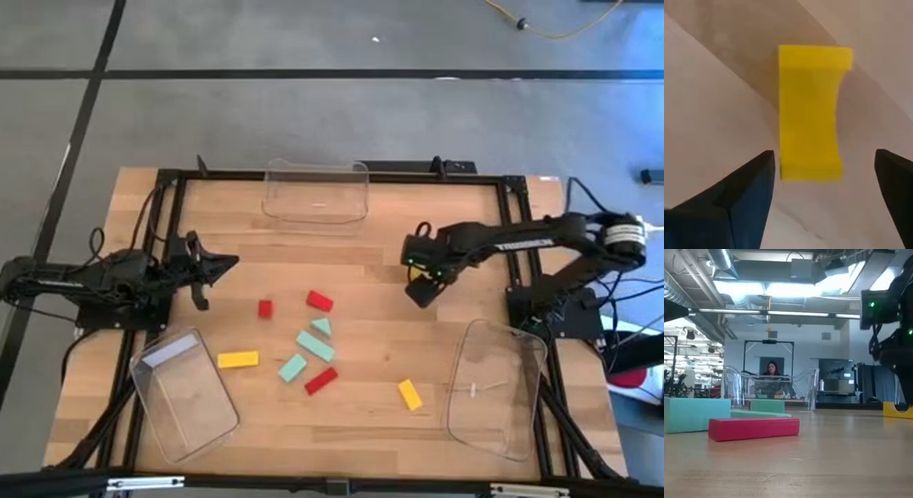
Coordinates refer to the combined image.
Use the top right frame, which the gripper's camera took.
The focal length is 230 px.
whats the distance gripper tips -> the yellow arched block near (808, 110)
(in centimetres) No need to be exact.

The Euclidean distance from the gripper fingertips to the yellow arched block near (808, 110) is 3 centimeters.

